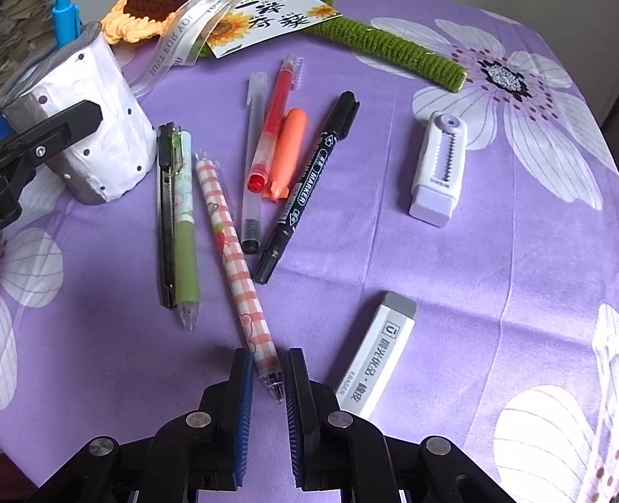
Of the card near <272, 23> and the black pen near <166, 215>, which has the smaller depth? the black pen
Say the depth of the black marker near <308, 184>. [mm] 157 mm
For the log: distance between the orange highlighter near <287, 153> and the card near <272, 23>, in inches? 5.7 in
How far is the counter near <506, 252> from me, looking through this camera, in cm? 14.1 cm
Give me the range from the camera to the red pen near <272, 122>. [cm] 17.4 cm
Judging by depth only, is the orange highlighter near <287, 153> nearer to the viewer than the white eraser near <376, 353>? nope
